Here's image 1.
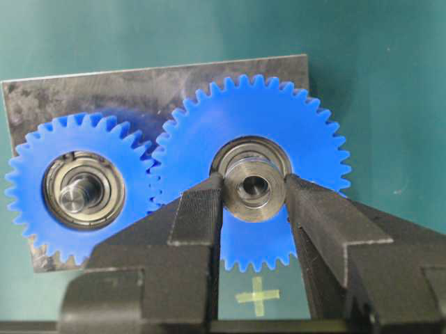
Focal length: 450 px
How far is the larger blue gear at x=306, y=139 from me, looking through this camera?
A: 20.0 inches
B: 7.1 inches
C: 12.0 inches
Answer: B: 7.1 inches
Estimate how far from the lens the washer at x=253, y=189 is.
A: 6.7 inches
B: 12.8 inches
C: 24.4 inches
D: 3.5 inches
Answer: A: 6.7 inches
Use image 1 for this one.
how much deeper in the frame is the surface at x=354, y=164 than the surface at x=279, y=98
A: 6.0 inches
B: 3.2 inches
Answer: B: 3.2 inches
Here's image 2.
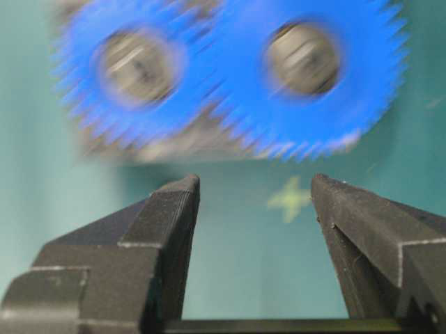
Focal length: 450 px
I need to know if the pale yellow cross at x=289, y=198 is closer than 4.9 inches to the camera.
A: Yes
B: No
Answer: B: No
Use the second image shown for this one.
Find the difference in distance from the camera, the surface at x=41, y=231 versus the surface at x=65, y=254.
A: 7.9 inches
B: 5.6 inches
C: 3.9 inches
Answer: A: 7.9 inches
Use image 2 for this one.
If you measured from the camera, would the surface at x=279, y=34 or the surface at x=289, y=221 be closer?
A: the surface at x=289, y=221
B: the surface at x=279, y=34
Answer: B: the surface at x=279, y=34
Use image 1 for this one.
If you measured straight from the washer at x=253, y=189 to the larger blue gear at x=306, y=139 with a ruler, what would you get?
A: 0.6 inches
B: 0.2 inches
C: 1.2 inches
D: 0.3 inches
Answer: C: 1.2 inches
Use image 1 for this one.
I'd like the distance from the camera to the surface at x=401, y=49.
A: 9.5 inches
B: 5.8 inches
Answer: A: 9.5 inches
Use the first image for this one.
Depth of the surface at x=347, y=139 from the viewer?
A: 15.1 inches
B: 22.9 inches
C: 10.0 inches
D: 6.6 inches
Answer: C: 10.0 inches
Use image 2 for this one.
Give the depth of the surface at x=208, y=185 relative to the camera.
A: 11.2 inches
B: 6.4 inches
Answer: A: 11.2 inches
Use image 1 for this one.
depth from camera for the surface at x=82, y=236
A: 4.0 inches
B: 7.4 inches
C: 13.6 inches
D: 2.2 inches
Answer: B: 7.4 inches
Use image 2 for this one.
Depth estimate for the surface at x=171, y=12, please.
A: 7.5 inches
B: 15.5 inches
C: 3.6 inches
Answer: A: 7.5 inches
